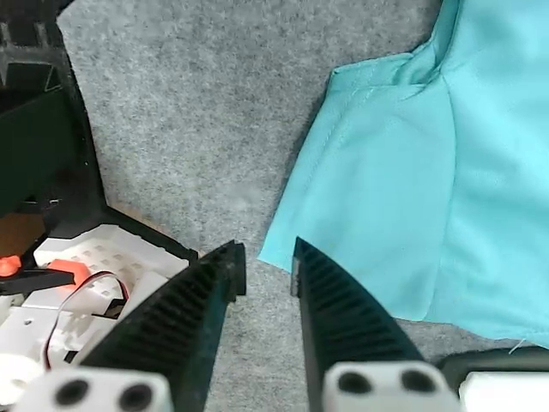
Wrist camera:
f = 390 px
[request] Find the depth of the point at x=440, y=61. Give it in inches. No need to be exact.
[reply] 7 in
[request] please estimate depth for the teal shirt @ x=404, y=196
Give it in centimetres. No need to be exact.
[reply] 21 cm
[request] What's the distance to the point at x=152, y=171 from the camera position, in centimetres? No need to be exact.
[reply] 21 cm
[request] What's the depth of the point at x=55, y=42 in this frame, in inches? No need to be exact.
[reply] 7 in
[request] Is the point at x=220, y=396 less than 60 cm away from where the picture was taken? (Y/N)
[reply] Y
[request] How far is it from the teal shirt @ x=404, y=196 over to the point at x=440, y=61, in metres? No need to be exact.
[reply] 0.07 m
